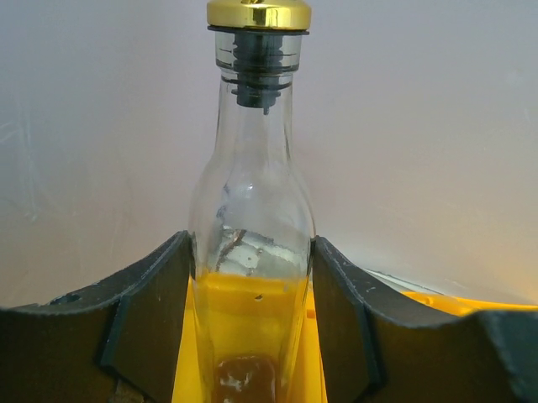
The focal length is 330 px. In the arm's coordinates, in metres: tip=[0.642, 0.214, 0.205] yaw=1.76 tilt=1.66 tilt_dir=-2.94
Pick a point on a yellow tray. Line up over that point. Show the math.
Yellow tray: pixel (308, 382)
Going straight down, the gripper lands at: (254, 242)
Error right in the image ≈ 0.044 m
Error up in the image ≈ -0.029 m
Image right, in the arm's axes = (cos(yaw), sin(yaw)) = (cos(1.76), sin(1.76)) = (-0.188, 0.982)
Image up, in the arm's axes = (-sin(yaw), cos(yaw)) = (-0.982, -0.188)
Move = error right * image right + error up * image up = 0.044 * (-0.188, 0.982) + (-0.029) * (-0.982, -0.188) = (0.020, 0.049) m
Target = tip + move = (0.642, 0.214) + (0.020, 0.049) = (0.662, 0.263) m
Distance to move = sqrt(0.020^2 + 0.049^2) = 0.053 m
Already lined up (within 0.02 m)? 0.053 >= 0.02, so no
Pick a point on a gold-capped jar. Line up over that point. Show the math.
Gold-capped jar: pixel (262, 14)
Going straight down, the gripper lands at: (254, 242)
Error right in the image ≈ -0.007 m (as if seen from straight overhead; perspective puts the point's pixel right of the landing spot)
Error up in the image ≈ 0.007 m
Image right, in the arm's axes = (cos(yaw), sin(yaw)) = (cos(1.76), sin(1.76)) = (-0.188, 0.982)
Image up, in the arm's axes = (-sin(yaw), cos(yaw)) = (-0.982, -0.188)
Move = error right * image right + error up * image up = -0.007 * (-0.188, 0.982) + 0.007 * (-0.982, -0.188) = (-0.006, -0.008) m
Target = tip + move = (0.642, 0.214) + (-0.006, -0.008) = (0.636, 0.206) m
Distance to move = sqrt((-0.006)^2 + (-0.008)^2) = 0.010 m
Already lined up (within 0.02 m)? 0.010 < 0.02, so yes
